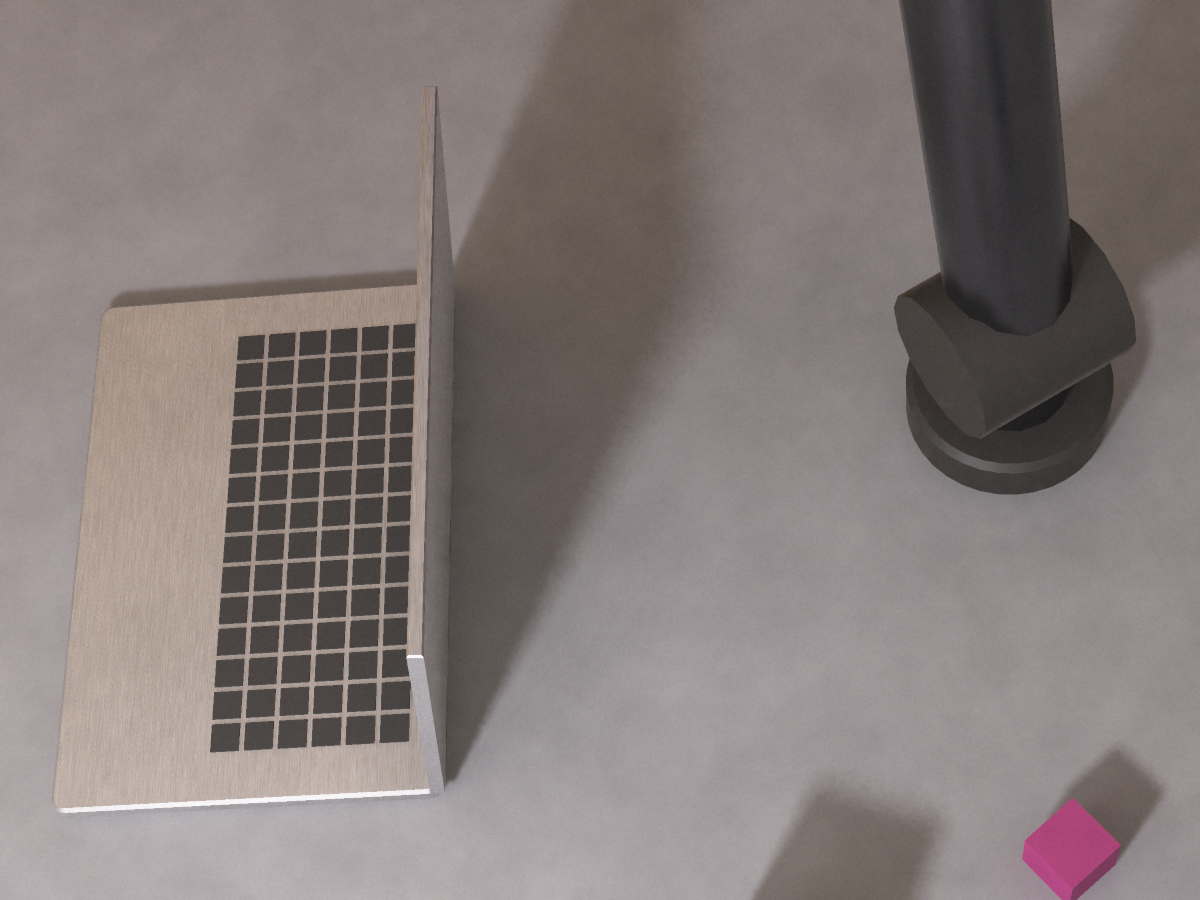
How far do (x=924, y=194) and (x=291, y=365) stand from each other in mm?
394

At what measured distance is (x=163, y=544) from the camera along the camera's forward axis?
4.268 ft

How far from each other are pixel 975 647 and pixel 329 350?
420mm

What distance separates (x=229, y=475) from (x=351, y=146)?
0.794 feet

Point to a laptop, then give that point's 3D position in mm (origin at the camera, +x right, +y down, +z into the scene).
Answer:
(267, 546), at (-191, 55, 1291)

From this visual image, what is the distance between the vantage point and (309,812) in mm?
1229

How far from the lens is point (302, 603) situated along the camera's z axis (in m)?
1.272

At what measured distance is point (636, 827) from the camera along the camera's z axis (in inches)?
47.32

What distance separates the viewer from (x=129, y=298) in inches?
54.93

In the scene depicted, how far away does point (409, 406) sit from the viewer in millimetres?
1322

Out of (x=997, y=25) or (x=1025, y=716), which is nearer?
(x=997, y=25)

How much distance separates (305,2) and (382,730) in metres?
0.520

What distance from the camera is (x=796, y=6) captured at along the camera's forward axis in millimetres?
1432

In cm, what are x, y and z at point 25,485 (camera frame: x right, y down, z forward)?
(-34.3, 2.1, 134.4)

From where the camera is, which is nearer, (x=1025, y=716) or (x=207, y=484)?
(x=1025, y=716)

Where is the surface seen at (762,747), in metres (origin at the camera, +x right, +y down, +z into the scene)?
(0.088, 0.160, 1.213)

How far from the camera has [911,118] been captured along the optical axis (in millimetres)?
1383

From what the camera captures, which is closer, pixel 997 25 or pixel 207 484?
pixel 997 25
